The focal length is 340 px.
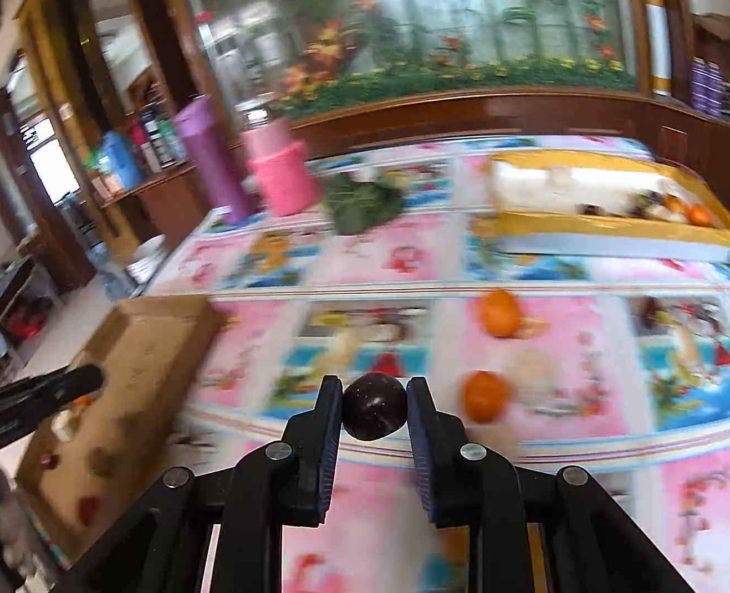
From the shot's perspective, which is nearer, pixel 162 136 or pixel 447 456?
pixel 447 456

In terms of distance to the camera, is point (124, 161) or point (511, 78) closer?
point (511, 78)

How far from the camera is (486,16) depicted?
2.839 feet

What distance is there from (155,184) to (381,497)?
173.7 centimetres

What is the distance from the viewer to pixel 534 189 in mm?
384

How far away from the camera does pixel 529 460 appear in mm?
171

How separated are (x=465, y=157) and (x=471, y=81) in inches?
32.88

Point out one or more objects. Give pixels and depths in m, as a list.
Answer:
- colourful table mat (569, 441): 0.170 m
- yellow-rimmed tray (613, 233): 0.246 m
- dark purple plum (373, 407): 0.110 m

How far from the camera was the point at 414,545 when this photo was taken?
0.15 meters

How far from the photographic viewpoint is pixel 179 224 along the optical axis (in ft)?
5.08

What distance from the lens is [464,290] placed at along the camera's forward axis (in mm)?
290

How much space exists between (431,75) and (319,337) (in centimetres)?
120.5

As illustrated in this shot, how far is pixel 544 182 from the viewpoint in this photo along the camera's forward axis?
387 millimetres

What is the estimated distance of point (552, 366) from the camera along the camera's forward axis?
212 millimetres

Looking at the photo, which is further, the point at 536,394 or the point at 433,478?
the point at 536,394

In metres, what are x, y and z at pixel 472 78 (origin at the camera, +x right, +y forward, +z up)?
(0.393, 1.024, 0.805)

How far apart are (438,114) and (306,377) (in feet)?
3.77

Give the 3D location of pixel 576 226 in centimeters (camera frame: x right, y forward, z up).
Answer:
(18.9, 25.8, 6.2)
